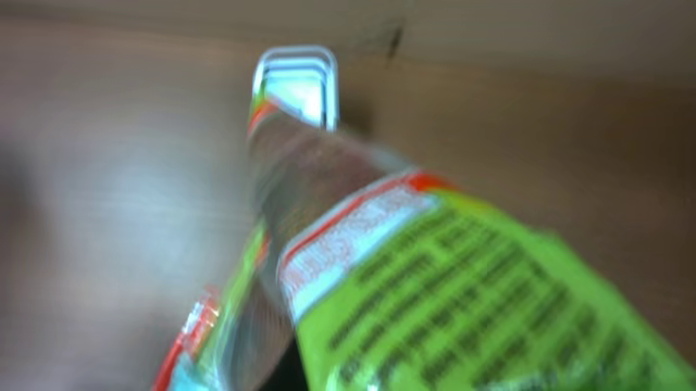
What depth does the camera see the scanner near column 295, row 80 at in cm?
38.7
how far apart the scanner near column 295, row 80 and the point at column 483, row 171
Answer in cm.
25.4
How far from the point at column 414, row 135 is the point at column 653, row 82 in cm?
32.1
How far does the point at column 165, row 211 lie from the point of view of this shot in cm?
44.2
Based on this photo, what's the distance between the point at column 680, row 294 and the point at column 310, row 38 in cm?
54.2
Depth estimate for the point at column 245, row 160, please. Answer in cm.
45.7
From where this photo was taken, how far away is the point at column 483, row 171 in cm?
44.4
